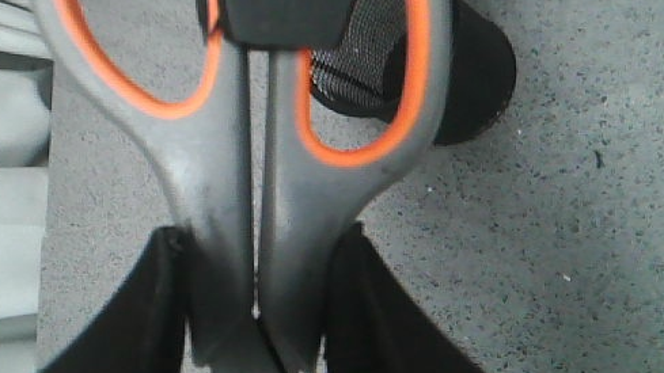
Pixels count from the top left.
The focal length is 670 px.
(1) I want to know the distance between the gripper fingertips and the scissors seen at column 235, row 159.
[A] 0.6 inches
[B] 1.0 inches
[C] 1.7 inches
[D] 0.3 inches
Solution: [B]
